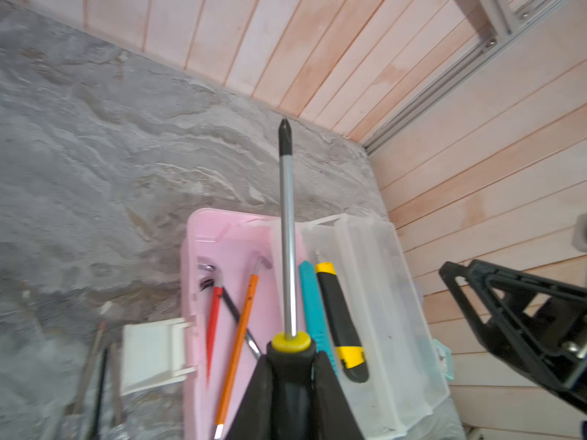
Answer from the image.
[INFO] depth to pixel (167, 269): 30 centimetres
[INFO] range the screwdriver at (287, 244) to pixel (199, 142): 37 centimetres
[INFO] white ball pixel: no white ball in this image
